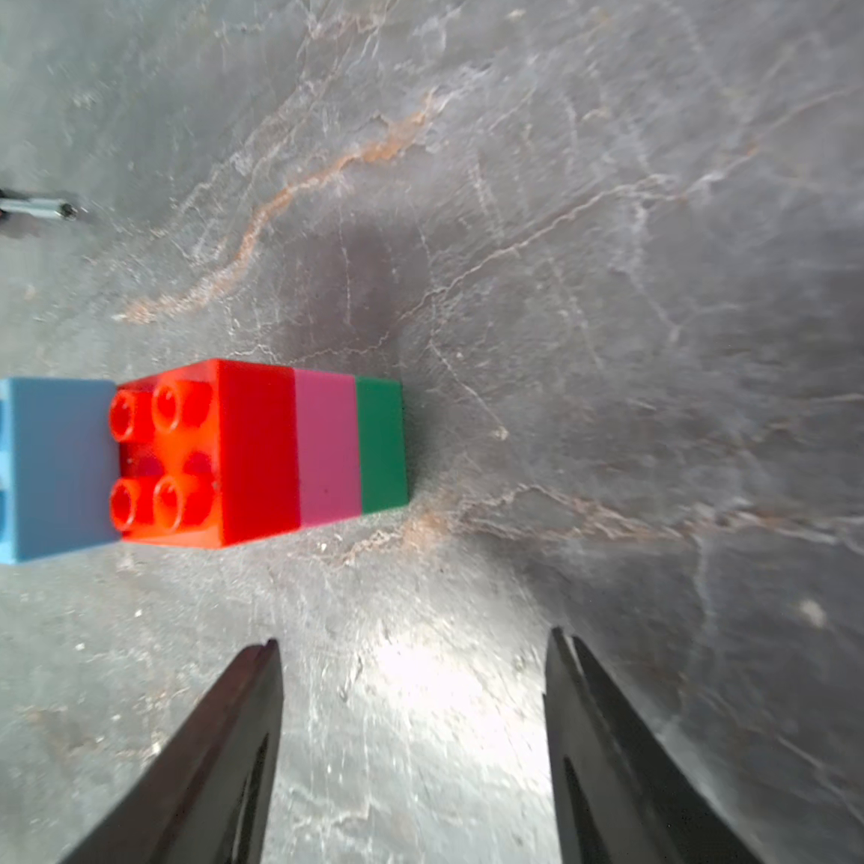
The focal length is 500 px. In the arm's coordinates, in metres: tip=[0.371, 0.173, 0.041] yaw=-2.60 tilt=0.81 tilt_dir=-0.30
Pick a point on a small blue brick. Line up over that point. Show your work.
Small blue brick: at (39, 471)
Spot straight below the gripper: (482, 640)
Error right in the image ≈ -0.055 m
Error up in the image ≈ 0.037 m
Image right, in the arm's axes = (cos(yaw), sin(yaw)) = (cos(-2.60), sin(-2.60)) = (-0.857, -0.516)
Image up, in the arm's axes = (-sin(yaw), cos(yaw)) = (0.516, -0.857)
Move = error right × image right + error up × image up = -0.055 × (-0.857, -0.516) + 0.037 × (0.516, -0.857) = (0.066, -0.003) m
New position = tip + move = (0.371, 0.173) + (0.066, -0.003) = (0.437, 0.170) m
Length of the move = √(0.066² + (-0.003)²) = 0.066 m
Lined up to begin with (within 0.02 m)? 0.066 ≥ 0.02, so no
